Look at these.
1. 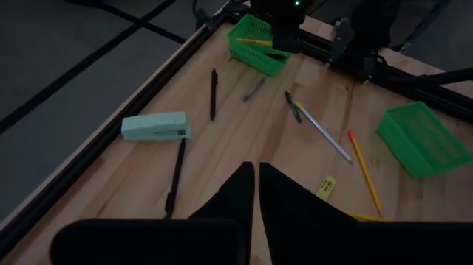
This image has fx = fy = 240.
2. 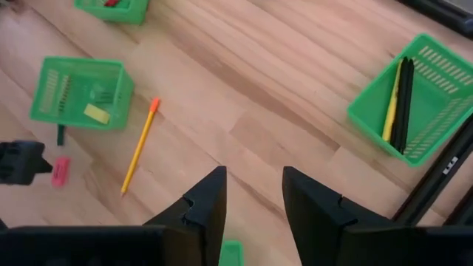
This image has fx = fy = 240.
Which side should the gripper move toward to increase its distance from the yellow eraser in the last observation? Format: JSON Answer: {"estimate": "right"}
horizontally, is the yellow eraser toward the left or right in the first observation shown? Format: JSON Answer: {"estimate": "right"}
